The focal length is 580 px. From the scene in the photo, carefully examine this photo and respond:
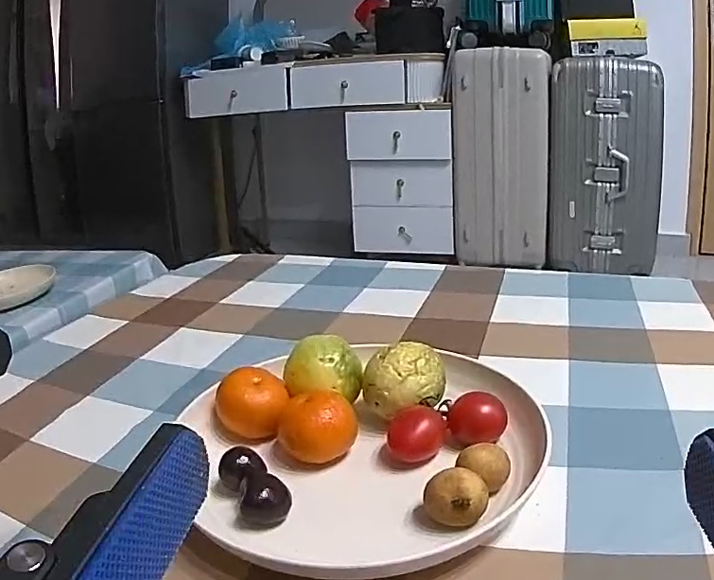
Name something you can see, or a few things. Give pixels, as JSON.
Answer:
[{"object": "plate", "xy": [514, 499]}]

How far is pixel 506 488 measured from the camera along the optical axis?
27.1 cm

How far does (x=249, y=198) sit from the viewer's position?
8.718 ft

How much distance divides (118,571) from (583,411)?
0.321m

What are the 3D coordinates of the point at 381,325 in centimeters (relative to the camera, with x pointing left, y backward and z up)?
(-2.1, -49.6, -3.1)

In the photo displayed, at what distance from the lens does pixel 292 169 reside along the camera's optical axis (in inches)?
100.55

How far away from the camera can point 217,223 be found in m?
2.537

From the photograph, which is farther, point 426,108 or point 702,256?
point 702,256

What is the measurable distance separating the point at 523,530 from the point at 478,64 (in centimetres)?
170.9

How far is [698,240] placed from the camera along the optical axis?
217.4 centimetres

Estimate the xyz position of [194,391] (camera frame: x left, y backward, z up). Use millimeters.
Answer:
(118, -402, -72)

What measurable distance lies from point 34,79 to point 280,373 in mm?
2836

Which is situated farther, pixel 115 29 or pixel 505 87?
pixel 115 29

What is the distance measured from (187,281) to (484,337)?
35.4 cm

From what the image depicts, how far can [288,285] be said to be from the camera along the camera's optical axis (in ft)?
2.003

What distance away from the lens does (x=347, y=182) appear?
2483 mm

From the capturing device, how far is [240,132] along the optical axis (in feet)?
8.348

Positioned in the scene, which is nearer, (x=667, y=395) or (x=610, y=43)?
(x=667, y=395)
